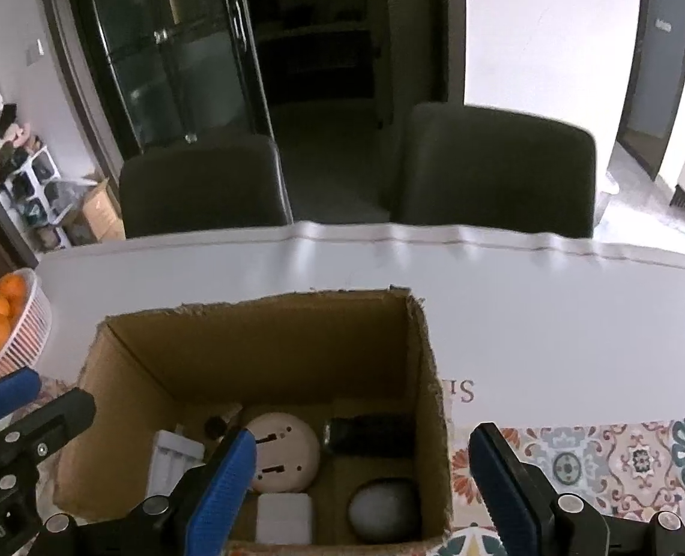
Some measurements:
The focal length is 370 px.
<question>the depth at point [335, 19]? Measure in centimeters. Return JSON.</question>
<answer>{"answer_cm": 242.5}</answer>
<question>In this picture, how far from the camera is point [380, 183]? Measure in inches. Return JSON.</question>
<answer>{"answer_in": 66.8}</answer>
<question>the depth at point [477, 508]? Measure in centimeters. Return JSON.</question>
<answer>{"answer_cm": 24.7}</answer>
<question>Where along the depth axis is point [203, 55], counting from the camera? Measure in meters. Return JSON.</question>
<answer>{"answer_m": 1.191}</answer>
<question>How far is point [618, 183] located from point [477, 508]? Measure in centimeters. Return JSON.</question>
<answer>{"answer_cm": 263.6}</answer>
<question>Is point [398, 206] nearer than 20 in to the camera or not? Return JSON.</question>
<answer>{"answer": false}</answer>
